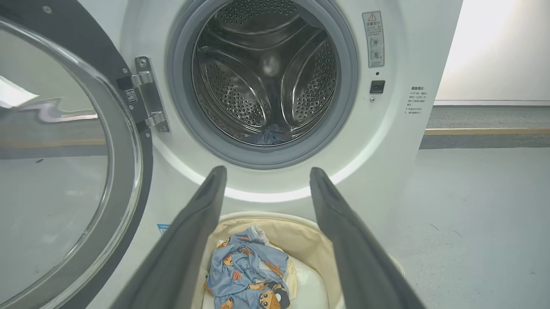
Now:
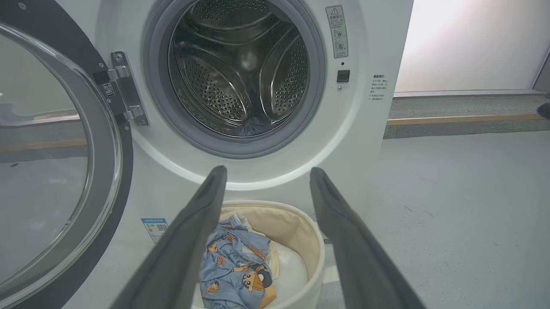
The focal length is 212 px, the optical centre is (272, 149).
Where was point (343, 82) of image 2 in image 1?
[377, 93]
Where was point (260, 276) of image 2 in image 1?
[277, 296]
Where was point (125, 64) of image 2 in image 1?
[149, 69]
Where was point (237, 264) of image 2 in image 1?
[253, 281]
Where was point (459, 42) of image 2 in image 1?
[493, 49]
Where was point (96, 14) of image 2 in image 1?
[122, 18]
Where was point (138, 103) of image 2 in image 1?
[160, 109]
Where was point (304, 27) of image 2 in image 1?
[338, 34]
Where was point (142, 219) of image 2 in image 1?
[158, 225]
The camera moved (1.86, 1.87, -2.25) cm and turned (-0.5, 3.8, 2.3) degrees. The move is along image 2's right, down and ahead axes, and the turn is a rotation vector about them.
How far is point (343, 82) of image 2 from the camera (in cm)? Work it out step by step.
In image 1: (377, 93)
Lens distortion: small
With the camera's turn undone = (377, 93) rotated by (0.5, -3.8, -2.3) degrees = (358, 89)
Parallax in x = 358 - 343 = 15 px
Pixels from centre = 358 - 272 = 86 px
Depth = (focal length * move right - pixels from centre * move ahead) / parallax = (212 * 1.86 - 86 * (-2.25)) / 15 = (394.32 - (-193.5)) / 15 = 587.82 / 15 = 39.2 cm
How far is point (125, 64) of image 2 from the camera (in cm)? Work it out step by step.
In image 1: (149, 69)
Lens distortion: small
With the camera's turn undone = (149, 69) rotated by (0.5, -3.8, -2.3) degrees = (126, 69)
Parallax in y = 69 - 64 = 5 px, too small to triangulate
Depth by eye ≈ 35.9 cm
